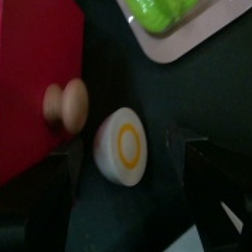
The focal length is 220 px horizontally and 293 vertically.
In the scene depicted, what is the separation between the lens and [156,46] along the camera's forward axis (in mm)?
171

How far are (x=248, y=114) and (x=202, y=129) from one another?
33mm

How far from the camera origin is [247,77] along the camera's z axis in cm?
16.3

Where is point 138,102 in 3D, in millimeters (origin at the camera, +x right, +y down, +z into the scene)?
(10, -14, 181)

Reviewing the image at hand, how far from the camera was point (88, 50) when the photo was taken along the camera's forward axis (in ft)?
0.62

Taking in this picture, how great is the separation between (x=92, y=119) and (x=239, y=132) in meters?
0.12

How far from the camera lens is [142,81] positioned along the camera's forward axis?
18.0cm

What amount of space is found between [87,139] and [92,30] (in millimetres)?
71

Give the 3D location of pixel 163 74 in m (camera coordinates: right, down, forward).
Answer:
(0.030, -0.031, 0.177)

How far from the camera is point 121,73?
184 millimetres

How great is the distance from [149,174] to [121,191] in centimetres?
2.6

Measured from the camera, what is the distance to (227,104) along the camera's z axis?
0.547ft

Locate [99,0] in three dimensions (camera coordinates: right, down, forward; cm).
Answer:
(-2.3, -8.1, 18.6)

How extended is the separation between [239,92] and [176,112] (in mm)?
47

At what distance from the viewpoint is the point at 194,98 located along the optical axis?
0.565ft

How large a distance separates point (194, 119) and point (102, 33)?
93mm

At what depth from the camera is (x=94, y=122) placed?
189 millimetres

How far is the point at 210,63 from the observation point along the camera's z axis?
16.9 cm
